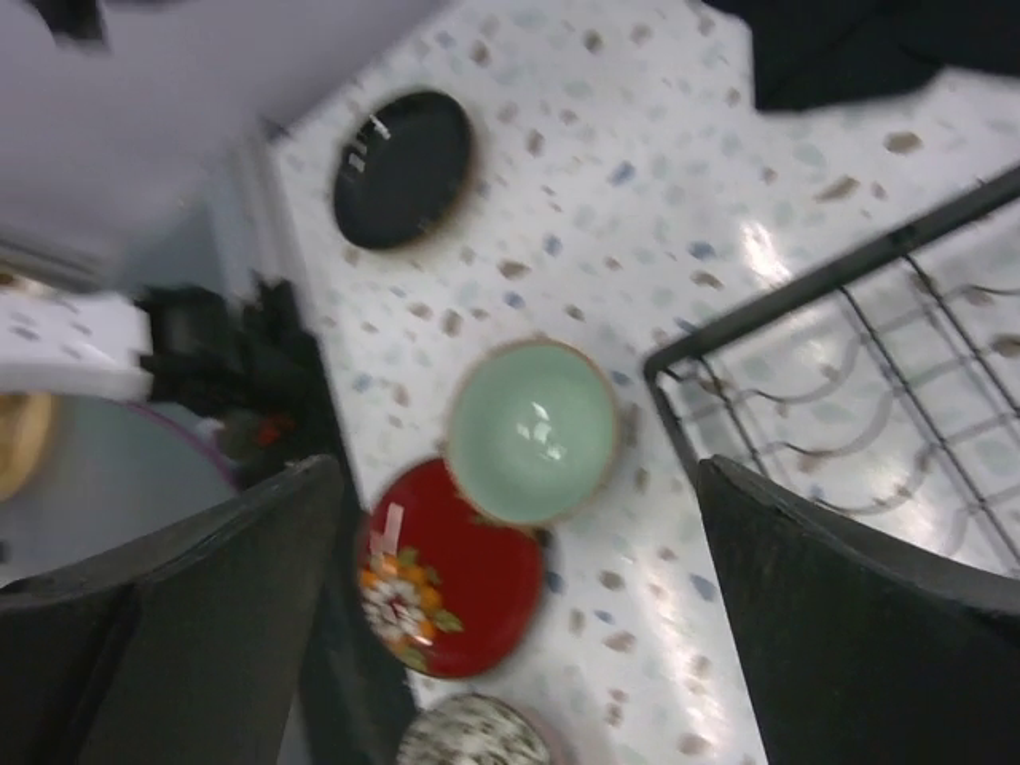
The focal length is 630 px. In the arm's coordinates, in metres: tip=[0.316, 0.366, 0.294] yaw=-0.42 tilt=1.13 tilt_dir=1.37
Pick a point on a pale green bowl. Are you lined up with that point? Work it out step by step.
Pale green bowl: at (533, 431)
Going straight down, the gripper lands at: (704, 503)
Offset right in the picture: about -0.111 m
Offset up in the picture: about 0.051 m
Picture right, in the arm's axes = (cos(yaw), sin(yaw)) = (cos(-0.42), sin(-0.42)) = (0.913, -0.408)
Picture up, in the arm's axes = (-sin(yaw), cos(yaw)) = (0.408, 0.913)
Move = offset right * picture right + offset up * picture up = -0.111 * (0.913, -0.408) + 0.051 * (0.408, 0.913) = (-0.081, 0.092) m
Target = tip + move = (0.316, 0.366) + (-0.081, 0.092) = (0.235, 0.458) m
Distance to move = sqrt((-0.081)^2 + 0.092^2) = 0.123 m
Lined up (within 0.02 m)? 0.123 >= 0.02, so no
